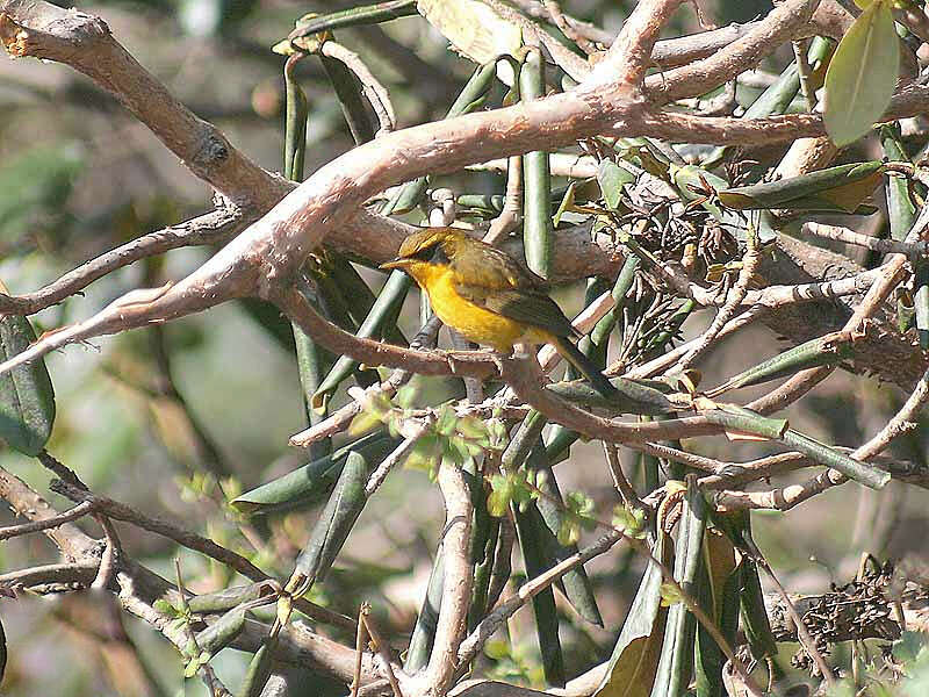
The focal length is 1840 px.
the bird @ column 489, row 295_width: 4.5 cm
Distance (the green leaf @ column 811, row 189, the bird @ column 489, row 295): 16.4 cm
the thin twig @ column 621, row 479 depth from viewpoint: 86.0 cm
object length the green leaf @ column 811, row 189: 7.2 cm
